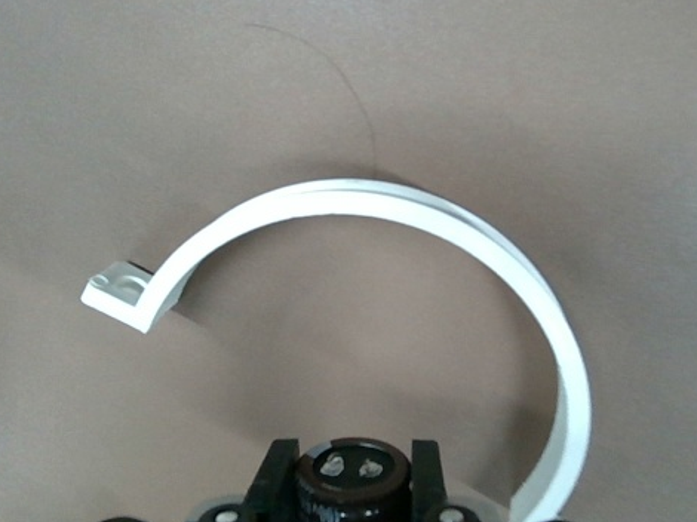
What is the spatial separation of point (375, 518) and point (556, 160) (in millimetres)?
119

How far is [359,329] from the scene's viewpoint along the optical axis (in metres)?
0.209

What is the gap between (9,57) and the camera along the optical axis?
201mm

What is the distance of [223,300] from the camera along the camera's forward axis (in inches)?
8.46

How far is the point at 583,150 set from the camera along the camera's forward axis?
176 mm

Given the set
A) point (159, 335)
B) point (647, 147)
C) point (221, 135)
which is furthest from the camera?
point (159, 335)

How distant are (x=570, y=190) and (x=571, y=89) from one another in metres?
0.031

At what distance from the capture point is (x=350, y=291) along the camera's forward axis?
0.205 m

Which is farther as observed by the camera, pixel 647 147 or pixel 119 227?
pixel 119 227

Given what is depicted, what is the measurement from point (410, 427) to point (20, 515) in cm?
18.8

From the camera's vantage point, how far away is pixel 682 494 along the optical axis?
206 millimetres

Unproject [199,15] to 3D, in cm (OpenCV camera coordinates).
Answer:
(-4.6, -7.7, 18.5)

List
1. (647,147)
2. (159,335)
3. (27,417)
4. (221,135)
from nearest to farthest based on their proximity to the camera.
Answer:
1. (647,147)
2. (221,135)
3. (159,335)
4. (27,417)

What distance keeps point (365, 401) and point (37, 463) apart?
0.151 metres

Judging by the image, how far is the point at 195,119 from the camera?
0.196m

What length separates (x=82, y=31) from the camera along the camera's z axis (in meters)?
0.194

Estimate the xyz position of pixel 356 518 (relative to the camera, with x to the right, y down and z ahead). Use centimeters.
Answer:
(0.2, 5.7, 12.5)

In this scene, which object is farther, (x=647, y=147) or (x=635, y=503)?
(x=635, y=503)

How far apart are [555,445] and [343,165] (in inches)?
4.81

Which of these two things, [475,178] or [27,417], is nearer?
[475,178]

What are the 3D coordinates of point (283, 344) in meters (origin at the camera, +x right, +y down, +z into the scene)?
(-0.024, 0.031, 0.216)

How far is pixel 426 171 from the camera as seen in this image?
187 millimetres

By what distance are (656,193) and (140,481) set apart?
23.2cm
